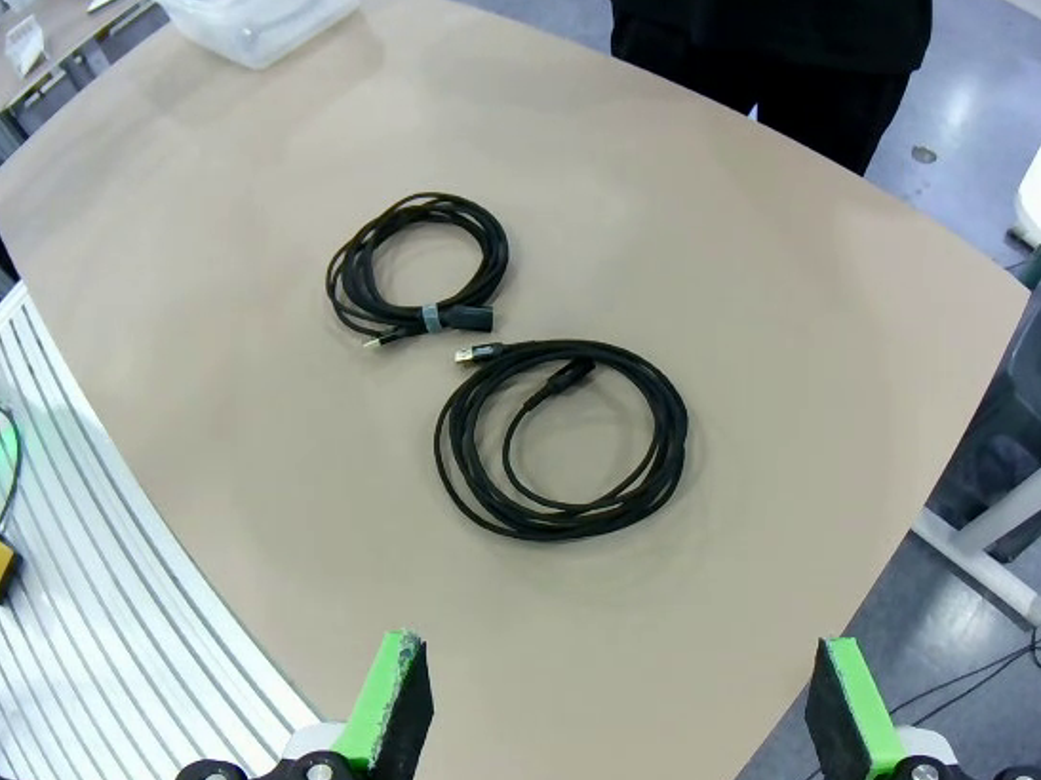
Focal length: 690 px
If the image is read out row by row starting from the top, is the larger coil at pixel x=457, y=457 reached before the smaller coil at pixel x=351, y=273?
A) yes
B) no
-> B
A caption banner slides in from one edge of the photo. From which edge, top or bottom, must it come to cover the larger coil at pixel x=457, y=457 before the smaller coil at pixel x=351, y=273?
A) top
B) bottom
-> B
